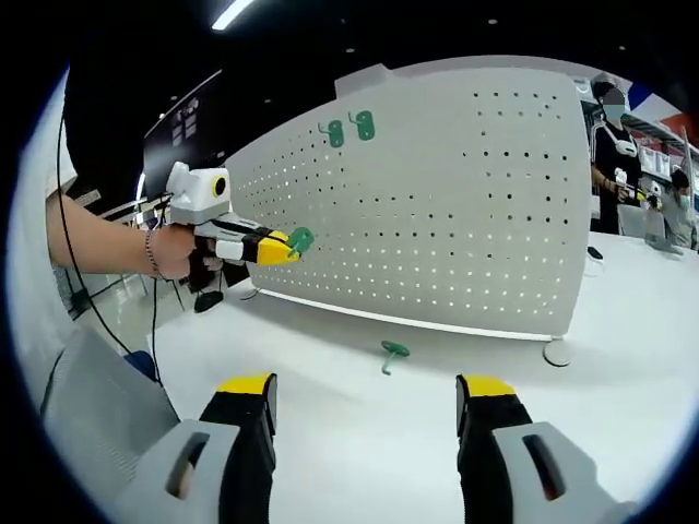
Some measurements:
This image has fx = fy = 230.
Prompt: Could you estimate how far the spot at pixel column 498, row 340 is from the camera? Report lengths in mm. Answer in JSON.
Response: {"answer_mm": 291}

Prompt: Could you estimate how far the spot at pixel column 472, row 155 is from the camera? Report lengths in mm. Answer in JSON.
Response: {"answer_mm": 230}

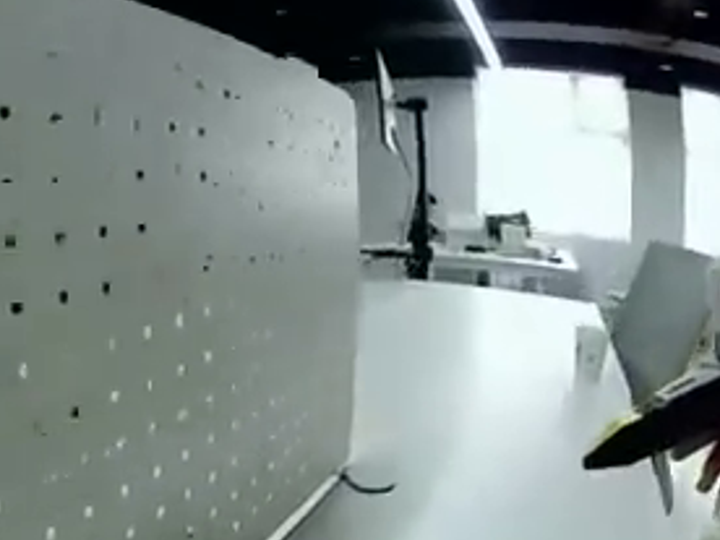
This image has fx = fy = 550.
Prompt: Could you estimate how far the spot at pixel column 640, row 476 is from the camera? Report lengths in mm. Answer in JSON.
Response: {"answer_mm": 574}

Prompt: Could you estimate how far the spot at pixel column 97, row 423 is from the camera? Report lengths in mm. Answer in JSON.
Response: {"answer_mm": 223}

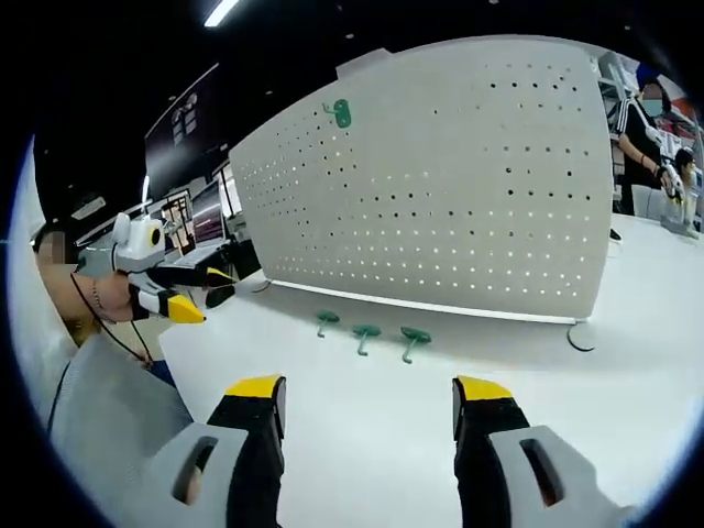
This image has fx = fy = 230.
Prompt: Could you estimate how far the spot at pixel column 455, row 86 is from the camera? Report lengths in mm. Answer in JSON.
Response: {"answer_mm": 190}

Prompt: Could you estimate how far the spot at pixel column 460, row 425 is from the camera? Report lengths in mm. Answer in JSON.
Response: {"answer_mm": 67}

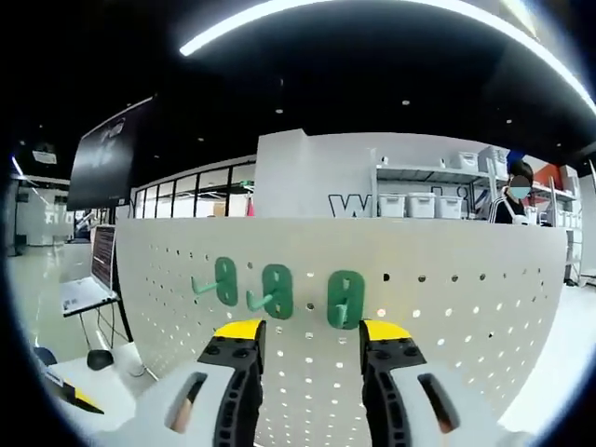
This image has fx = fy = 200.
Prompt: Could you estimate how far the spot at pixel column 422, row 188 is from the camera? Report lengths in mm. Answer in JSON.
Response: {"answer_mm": 2283}

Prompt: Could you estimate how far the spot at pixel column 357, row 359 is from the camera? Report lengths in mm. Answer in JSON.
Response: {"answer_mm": 126}

